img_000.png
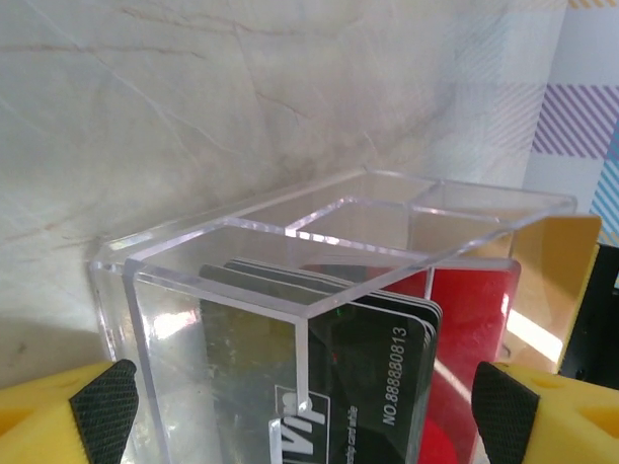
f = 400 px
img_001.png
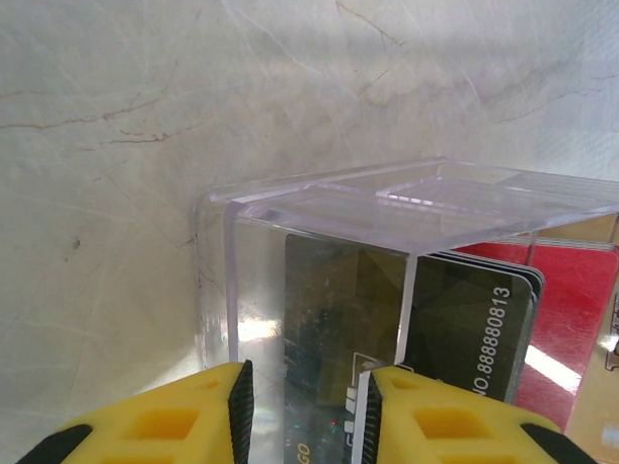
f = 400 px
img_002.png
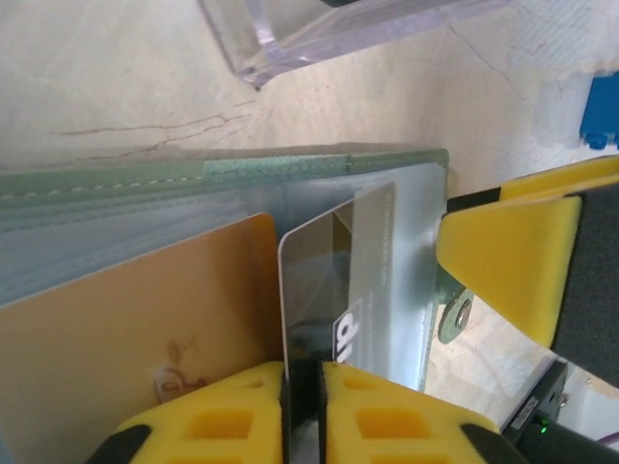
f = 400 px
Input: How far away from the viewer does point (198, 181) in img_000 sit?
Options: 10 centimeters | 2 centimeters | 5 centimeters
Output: 10 centimeters
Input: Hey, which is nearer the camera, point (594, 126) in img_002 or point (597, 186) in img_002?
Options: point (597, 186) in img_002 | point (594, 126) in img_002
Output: point (597, 186) in img_002
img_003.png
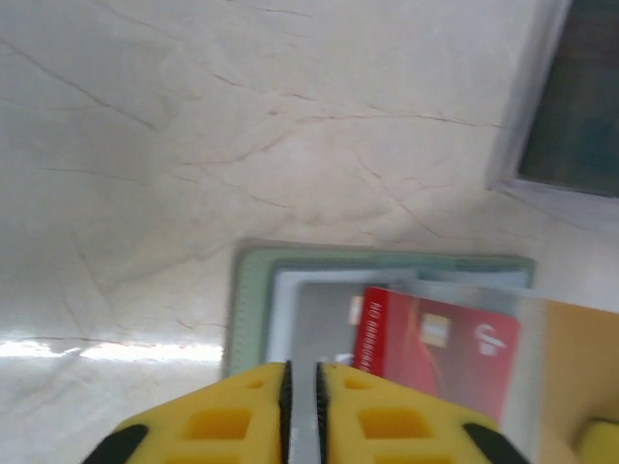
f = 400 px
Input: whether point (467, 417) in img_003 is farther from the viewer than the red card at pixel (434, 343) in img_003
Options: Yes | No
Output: No
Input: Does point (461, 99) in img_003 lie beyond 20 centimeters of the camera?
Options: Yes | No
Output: No
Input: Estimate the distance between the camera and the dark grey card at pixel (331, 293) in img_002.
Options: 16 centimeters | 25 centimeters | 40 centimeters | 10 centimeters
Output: 10 centimeters
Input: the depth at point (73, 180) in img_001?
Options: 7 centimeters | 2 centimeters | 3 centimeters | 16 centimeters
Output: 7 centimeters
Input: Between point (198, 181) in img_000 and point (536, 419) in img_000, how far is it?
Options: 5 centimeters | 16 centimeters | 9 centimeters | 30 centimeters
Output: 9 centimeters
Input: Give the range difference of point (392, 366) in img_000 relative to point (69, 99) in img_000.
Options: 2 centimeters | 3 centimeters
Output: 3 centimeters
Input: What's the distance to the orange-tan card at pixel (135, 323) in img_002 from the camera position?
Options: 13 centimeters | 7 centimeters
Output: 7 centimeters
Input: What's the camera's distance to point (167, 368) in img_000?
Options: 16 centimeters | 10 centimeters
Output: 10 centimeters
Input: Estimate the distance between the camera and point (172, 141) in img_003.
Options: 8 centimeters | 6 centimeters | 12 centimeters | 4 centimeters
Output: 12 centimeters
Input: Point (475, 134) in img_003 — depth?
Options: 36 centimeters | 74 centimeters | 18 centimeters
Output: 18 centimeters
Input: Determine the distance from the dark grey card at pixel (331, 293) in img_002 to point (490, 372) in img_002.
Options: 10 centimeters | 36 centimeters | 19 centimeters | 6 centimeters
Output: 19 centimeters
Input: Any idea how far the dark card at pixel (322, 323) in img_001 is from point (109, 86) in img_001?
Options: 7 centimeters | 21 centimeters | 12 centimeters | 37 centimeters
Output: 7 centimeters
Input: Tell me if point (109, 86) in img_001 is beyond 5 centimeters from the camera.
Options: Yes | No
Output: Yes
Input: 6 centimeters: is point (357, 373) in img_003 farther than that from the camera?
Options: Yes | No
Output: Yes
